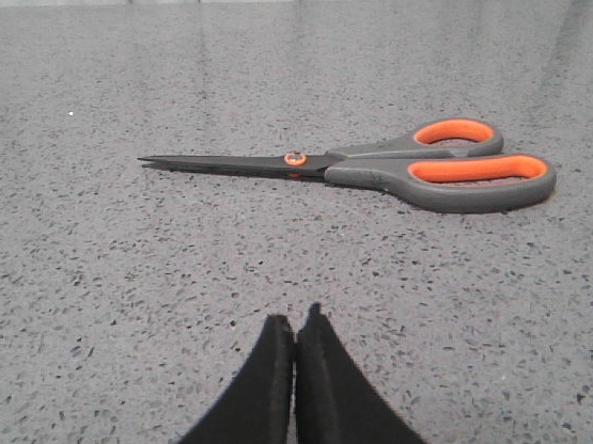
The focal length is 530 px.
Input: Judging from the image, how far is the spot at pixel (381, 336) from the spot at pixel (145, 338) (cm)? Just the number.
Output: 7.9
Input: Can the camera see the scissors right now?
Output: yep
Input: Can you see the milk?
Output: nope
